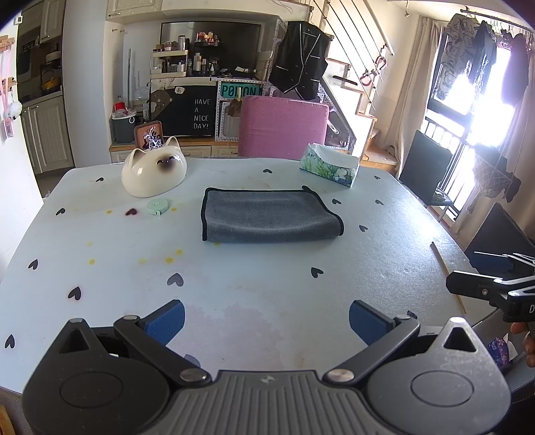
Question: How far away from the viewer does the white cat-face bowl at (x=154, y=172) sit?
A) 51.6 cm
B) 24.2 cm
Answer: A

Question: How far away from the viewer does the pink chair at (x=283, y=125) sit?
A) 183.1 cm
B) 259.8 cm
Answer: A

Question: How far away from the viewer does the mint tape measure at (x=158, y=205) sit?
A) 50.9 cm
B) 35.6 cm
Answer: A

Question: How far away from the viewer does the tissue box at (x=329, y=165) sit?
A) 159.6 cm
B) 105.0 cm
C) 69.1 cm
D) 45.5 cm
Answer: C

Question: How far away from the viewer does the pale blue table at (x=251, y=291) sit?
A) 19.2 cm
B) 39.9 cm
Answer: B

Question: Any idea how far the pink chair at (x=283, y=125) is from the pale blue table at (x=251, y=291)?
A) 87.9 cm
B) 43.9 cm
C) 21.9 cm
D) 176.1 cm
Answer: D

